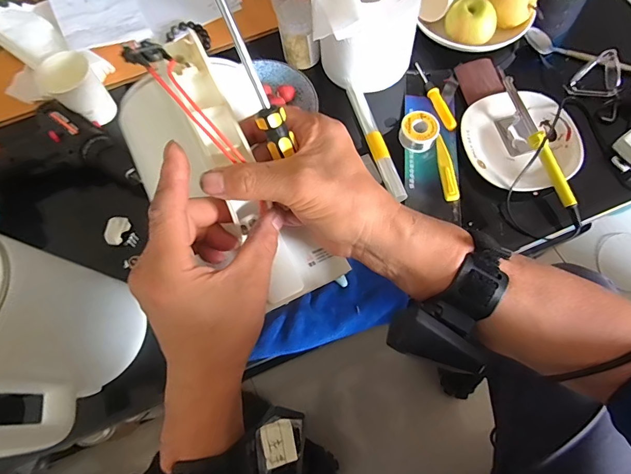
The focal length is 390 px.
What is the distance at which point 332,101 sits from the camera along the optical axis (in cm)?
67.4

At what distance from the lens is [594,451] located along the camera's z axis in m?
0.368

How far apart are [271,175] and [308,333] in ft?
0.946

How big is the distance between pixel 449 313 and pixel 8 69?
0.785 metres

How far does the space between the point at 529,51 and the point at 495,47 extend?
0.060m

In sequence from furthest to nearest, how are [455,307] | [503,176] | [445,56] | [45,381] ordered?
[445,56] → [503,176] → [45,381] → [455,307]

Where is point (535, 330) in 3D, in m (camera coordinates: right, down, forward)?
(0.155, 0.065, 0.264)

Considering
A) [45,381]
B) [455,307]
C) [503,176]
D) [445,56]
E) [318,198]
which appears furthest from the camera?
[445,56]

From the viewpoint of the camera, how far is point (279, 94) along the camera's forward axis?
1.892 feet

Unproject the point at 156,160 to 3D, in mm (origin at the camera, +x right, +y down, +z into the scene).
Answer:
(-148, -72, 376)

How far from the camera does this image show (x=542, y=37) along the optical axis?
586 mm

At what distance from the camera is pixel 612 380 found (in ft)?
0.880

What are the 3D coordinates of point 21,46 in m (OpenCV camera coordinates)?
(-0.443, -0.288, 0.622)

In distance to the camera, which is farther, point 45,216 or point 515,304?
point 45,216

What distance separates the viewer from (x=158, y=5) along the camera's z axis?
67.6 cm

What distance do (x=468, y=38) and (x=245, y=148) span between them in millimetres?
469

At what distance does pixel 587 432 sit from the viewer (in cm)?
37.3

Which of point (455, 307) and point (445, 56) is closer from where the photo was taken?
point (455, 307)

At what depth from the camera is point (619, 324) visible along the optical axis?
25.9 cm

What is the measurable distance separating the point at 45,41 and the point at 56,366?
527 millimetres

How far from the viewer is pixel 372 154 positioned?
55.6 centimetres

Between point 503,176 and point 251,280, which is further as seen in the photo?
point 503,176

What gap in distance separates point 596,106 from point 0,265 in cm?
74.2
